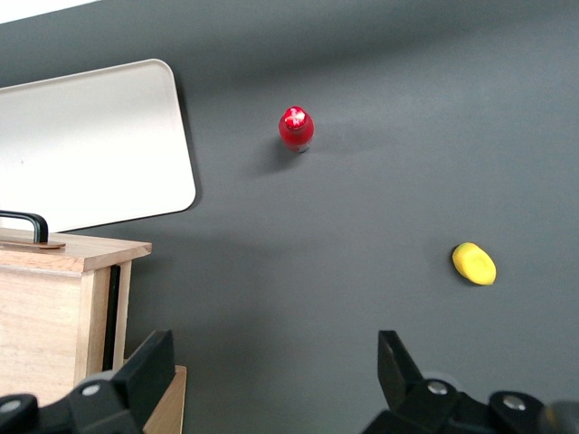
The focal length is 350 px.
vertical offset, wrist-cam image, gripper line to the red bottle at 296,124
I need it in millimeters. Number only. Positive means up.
+134
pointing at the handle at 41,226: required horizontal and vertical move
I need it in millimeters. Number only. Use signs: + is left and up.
+270, +14
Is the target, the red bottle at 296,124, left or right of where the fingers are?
right
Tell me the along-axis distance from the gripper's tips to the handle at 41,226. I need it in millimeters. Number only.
227
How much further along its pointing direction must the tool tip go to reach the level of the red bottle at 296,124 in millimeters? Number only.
310
